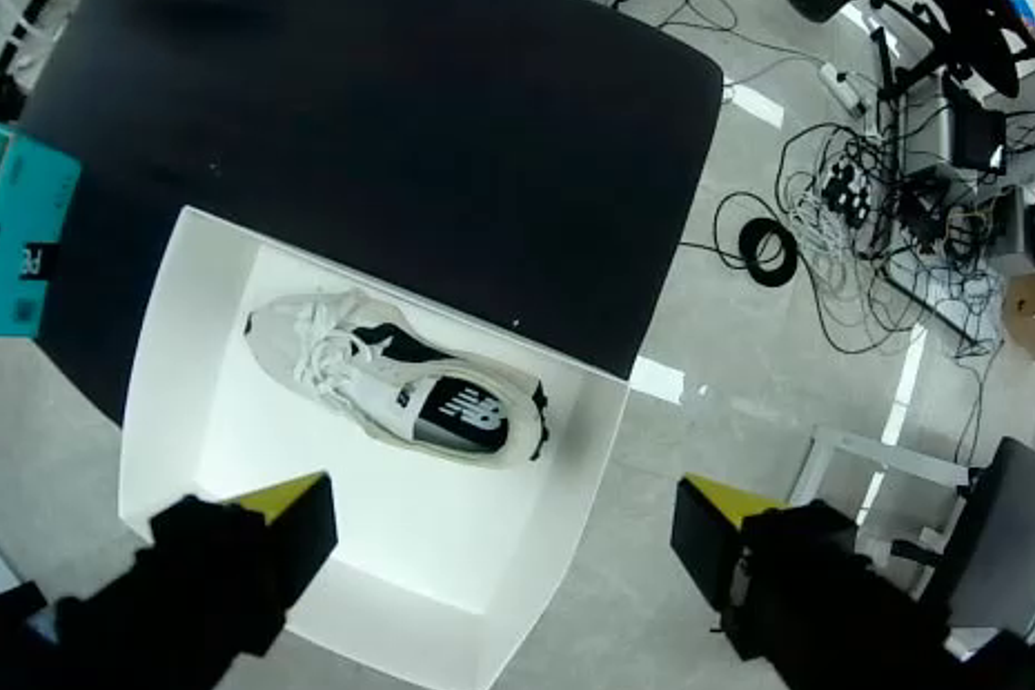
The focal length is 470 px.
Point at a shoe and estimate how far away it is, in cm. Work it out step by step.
Position in the image: (343, 350)
Edge pixels: (370, 432), (418, 337)
Apparent size = sqrt((418 - 370)^2 + (432 - 337)^2) = 106 px
Actual size ≈ 8.9 cm
Distance from the camera = focal length * actual size / apparent size = 470 * 8.9 / 106 = 39.5 cm
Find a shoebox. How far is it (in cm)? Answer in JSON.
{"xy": [448, 564], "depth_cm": 44.2}
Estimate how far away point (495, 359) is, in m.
0.441
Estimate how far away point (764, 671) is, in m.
1.153
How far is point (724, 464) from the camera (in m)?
1.181
